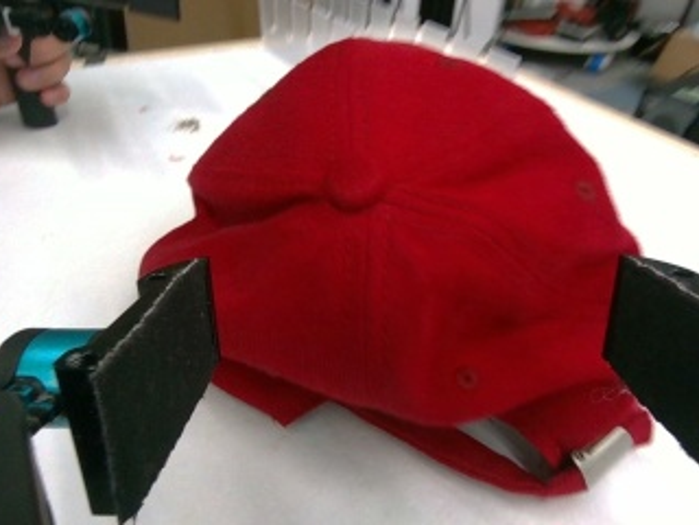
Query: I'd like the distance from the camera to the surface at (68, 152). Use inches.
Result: 13.4 in
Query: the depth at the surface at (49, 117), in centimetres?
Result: 36.3 cm
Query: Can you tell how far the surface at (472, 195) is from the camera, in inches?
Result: 5.1 in
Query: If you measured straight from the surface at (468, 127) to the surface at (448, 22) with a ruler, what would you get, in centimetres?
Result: 144.1 cm
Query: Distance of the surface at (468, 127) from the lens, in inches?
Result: 5.5 in
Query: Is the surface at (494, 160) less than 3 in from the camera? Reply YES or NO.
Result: NO
